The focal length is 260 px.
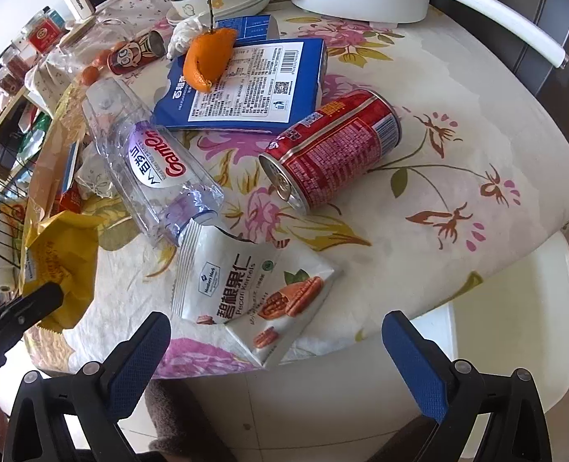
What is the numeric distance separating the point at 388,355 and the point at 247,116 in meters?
0.44

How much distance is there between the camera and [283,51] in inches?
6.83

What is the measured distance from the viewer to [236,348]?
0.513 ft

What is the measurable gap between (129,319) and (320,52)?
0.868 ft

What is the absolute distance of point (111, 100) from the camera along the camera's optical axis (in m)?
0.17

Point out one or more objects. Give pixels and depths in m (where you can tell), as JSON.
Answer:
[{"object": "white pecan-kernel pouch", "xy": [251, 293], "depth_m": 0.153}, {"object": "wrapper", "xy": [56, 264]}]

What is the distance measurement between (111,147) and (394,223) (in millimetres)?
216

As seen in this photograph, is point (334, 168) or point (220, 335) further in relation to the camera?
point (220, 335)

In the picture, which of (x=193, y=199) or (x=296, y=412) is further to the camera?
(x=296, y=412)

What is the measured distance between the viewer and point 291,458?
14.22 inches

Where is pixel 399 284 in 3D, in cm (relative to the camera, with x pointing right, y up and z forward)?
(7.4, -3.4, 14.9)

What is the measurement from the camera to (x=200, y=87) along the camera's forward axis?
169 millimetres

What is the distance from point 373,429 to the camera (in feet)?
1.17

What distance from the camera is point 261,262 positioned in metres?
0.15

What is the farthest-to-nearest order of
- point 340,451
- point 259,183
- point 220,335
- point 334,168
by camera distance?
point 340,451 → point 259,183 → point 220,335 → point 334,168

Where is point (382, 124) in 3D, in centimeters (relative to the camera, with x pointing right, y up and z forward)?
(6.0, 6.6, 13.9)

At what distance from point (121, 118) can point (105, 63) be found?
382mm

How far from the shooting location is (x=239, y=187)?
19.2 centimetres
